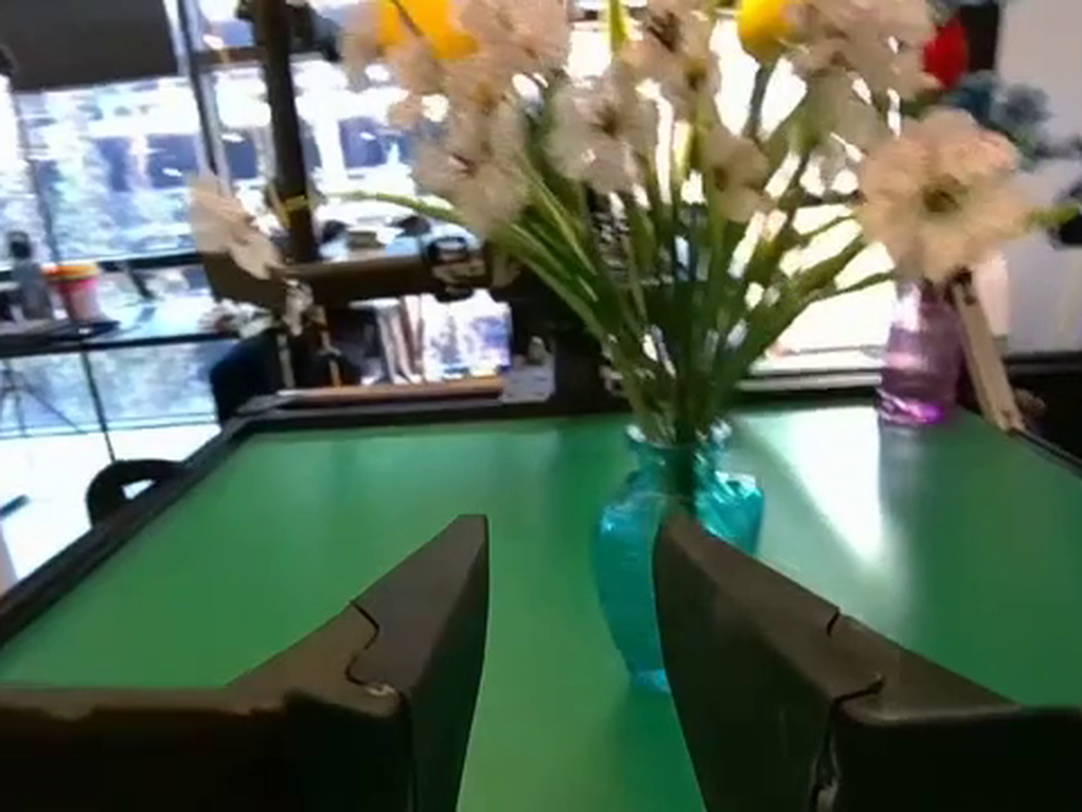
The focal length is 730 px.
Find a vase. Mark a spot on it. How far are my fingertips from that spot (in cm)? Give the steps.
Where the fingertips would meet: pixel (576, 542), depth ~ 11.0 cm
Vase: pixel (925, 346), depth ~ 64.3 cm
Ahead = object depth - fingertip depth = 64.3 - 11.0 = 53.3 cm
Right of the fingertips ~ 35.9 cm
Down from the fingertips ~ -7.9 cm
Total distance = sqrt(ahead**2 + right**2 + down**2) = sqrt(53.3**2 + 35.9**2 + (-7.9)**2) = 64.7 cm
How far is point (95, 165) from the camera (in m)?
3.253
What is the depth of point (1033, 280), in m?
3.023
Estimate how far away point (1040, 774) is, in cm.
3.9
